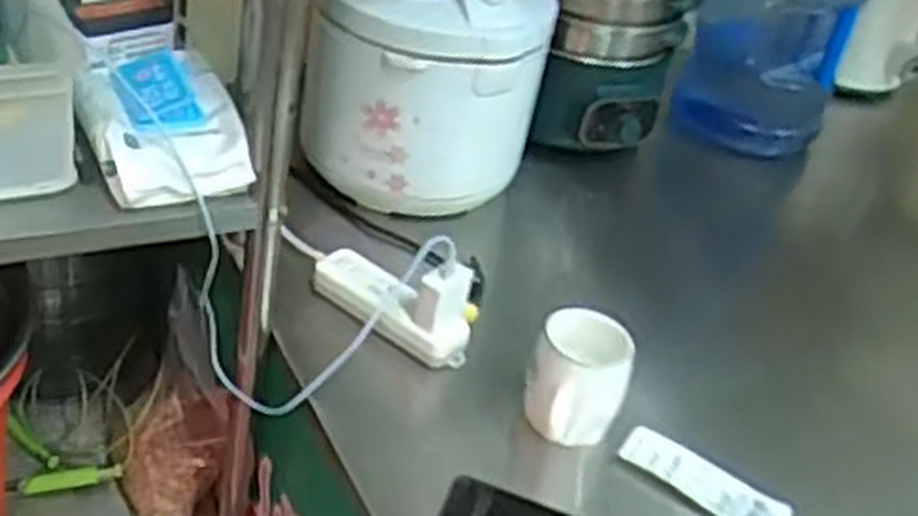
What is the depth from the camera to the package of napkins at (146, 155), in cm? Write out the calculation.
Edges: (89, 145), (241, 117)
Actual size across the line of sight ~ 13.5 cm
Apparent size = sqrt((241 - 89)**2 + (145 - 117)**2) = 155 px
Focal length ~ 1090 px
Depth = focal length * actual size / apparent size = 1090 * 13.5 / 155 = 94.9 cm
